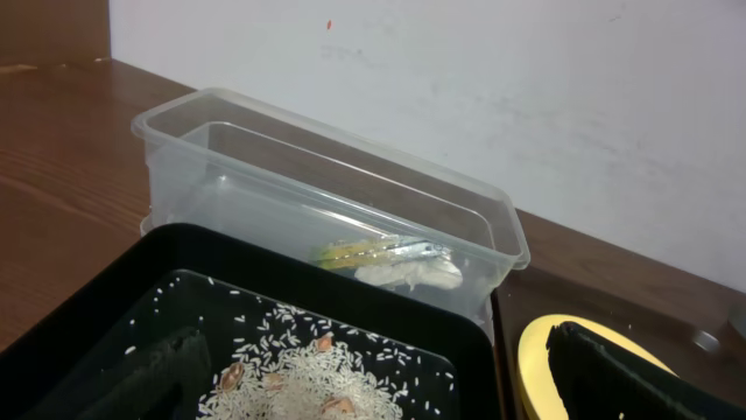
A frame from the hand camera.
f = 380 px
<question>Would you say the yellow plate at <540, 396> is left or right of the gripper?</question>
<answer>right</answer>
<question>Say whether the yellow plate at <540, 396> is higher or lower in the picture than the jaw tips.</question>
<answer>Lower.</answer>
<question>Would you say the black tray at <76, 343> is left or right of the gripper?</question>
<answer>left</answer>
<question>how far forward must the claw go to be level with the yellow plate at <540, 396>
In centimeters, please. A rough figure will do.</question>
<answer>14</answer>
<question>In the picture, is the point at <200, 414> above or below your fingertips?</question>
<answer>Below.</answer>
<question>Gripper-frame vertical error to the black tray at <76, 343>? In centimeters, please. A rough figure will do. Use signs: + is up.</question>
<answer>-9</answer>
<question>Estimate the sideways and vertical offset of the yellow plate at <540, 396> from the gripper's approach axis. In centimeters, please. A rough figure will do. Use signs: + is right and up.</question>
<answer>13, -19</answer>
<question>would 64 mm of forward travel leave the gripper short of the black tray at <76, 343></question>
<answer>Yes.</answer>
